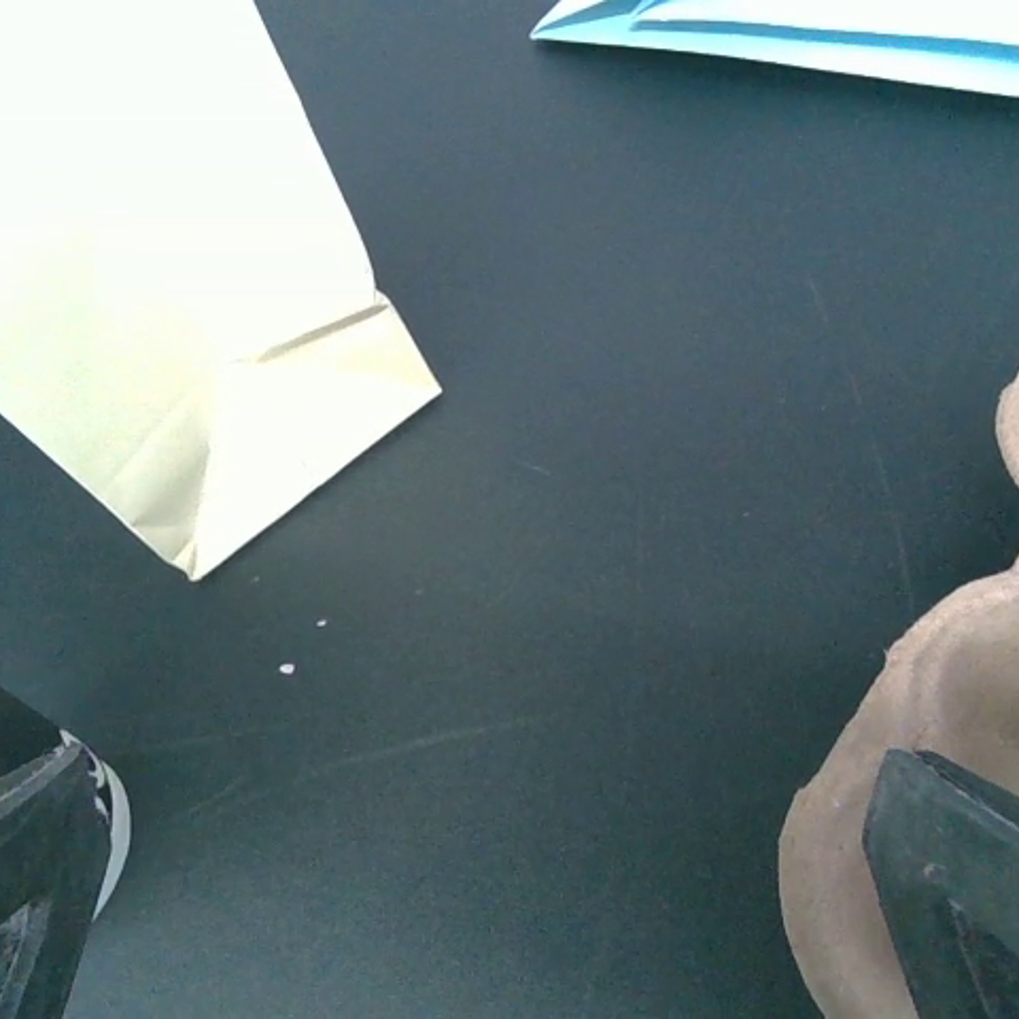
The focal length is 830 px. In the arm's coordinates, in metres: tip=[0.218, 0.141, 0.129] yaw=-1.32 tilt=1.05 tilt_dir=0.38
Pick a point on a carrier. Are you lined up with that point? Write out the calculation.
Carrier: pixel (981, 701)
Going straight down, the gripper lands at: (608, 933)
Error right in the picture: about 0.087 m
Error up in the picture: about 0.040 m
Picture right, in the arm's axes = (cos(yaw), sin(yaw)) = (cos(-1.32), sin(-1.32)) = (0.248, -0.969)
Picture up, in the arm's axes = (-sin(yaw), cos(yaw)) = (0.969, 0.248)
Move = error right * picture right + error up * picture up = 0.087 * (0.248, -0.969) + 0.040 * (0.969, 0.248) = (0.060, -0.074) m
Target = tip + move = (0.218, 0.141) + (0.060, -0.074) = (0.278, 0.067) m
Length of the move = sqrt(0.060^2 + (-0.074)^2) = 0.095 m
Lined up (within 0.02 m)? 0.095 >= 0.02, so no
